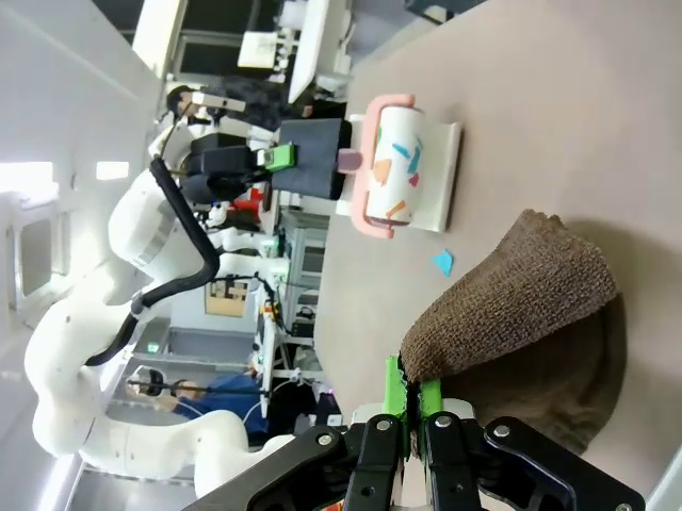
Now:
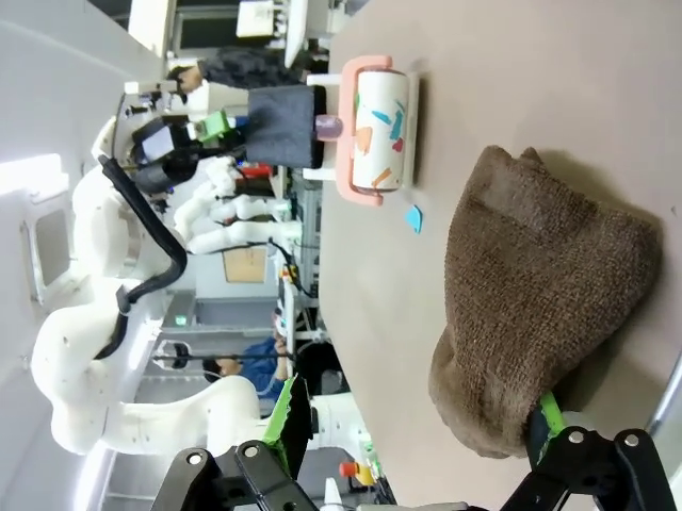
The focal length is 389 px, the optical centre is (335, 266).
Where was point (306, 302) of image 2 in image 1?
[285, 341]
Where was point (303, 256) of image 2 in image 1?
[287, 293]
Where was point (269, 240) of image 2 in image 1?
[255, 274]
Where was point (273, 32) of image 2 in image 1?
[273, 66]
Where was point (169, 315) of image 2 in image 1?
[142, 341]
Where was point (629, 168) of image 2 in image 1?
[665, 226]
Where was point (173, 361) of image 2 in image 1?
[147, 387]
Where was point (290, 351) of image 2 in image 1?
[266, 389]
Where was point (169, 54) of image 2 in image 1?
[169, 77]
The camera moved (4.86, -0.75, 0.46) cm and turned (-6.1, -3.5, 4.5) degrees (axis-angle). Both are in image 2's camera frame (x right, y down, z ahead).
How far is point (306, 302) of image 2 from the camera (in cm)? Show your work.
Match in image 1: (285, 341)
Lens distortion: small
Without the rotation = (285, 341) rotated by (6.1, 3.5, -4.5) degrees = (314, 301)
Disparity in x = 314 - 306 = 8 px, too small to triangulate
Depth ≈ 234.6 cm
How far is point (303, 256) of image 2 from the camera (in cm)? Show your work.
Match in image 1: (287, 293)
Lens distortion: small
Without the rotation = (287, 293) rotated by (6.1, 3.5, -4.5) degrees = (312, 254)
Disparity in x = 312 - 303 = 9 px, too small to triangulate
Depth ≈ 208.9 cm
